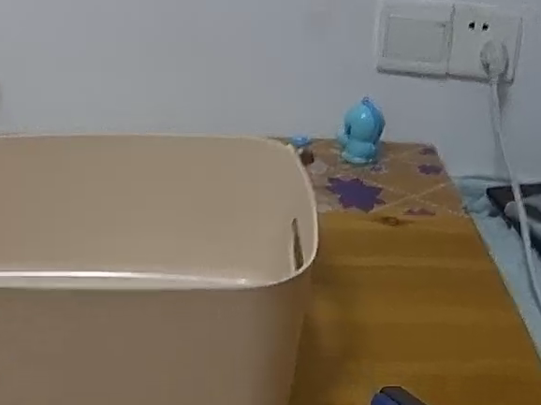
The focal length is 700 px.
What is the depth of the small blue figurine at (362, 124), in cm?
77.2
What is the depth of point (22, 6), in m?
0.78
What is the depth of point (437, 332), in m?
0.48
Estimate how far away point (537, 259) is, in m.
0.67
